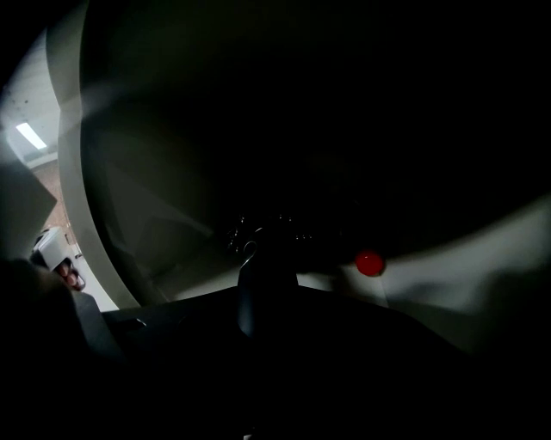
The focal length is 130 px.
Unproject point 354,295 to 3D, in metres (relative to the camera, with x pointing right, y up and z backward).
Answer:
(0.093, -0.090, -0.126)

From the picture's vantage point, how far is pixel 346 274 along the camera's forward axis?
6.06 inches

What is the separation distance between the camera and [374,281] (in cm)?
13.7

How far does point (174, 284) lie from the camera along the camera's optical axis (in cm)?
13.6

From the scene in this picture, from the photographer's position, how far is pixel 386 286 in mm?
118

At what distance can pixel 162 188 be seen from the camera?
0.442 feet

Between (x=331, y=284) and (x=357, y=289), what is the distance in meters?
0.033

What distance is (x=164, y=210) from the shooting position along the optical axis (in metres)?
0.143

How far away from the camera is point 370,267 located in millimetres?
131

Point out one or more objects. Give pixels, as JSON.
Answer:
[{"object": "dark umbrella handle", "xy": [260, 274]}]

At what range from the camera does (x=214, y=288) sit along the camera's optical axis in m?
0.143

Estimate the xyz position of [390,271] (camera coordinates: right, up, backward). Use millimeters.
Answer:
(142, -65, -122)
